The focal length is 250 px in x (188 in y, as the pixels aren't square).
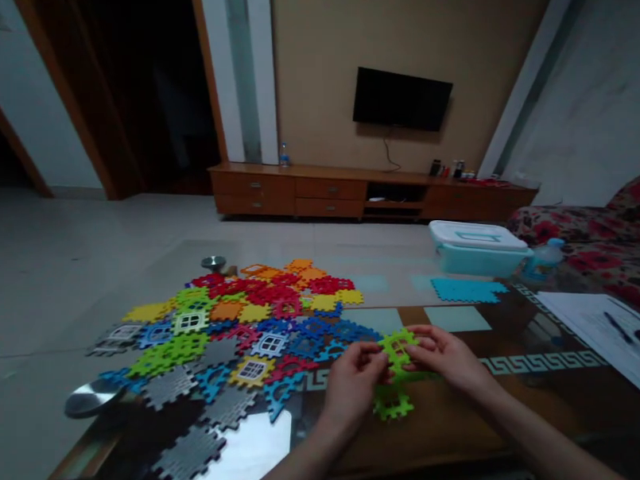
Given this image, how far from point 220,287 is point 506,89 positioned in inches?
108.53

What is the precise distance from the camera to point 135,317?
0.52 meters

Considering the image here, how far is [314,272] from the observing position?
633 millimetres

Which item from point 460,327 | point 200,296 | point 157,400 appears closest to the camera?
point 157,400

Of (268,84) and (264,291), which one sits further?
(268,84)

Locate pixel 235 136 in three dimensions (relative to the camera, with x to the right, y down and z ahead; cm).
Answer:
(-58.9, -98.8, 194.6)

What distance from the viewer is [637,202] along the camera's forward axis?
108.3 centimetres

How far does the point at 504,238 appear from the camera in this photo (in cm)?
63.2

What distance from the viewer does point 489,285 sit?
1.944ft

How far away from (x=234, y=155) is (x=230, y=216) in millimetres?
606

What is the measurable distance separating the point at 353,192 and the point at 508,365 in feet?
5.53

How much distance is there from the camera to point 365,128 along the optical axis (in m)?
1.90

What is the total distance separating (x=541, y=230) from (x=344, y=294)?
1.10 metres

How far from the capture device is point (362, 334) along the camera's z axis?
451 mm

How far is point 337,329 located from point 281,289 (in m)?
0.17

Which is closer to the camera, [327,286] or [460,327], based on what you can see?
[460,327]

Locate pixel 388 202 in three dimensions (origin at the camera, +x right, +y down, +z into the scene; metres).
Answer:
(0.581, -0.420, 2.071)

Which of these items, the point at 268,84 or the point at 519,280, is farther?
the point at 268,84

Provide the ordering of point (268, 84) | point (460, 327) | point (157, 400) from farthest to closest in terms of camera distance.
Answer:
point (268, 84) → point (460, 327) → point (157, 400)

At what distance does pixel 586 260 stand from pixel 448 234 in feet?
2.46

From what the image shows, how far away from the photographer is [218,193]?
186.5cm

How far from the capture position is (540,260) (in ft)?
1.83

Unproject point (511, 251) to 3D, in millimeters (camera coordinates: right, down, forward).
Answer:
(497, 41, 573)
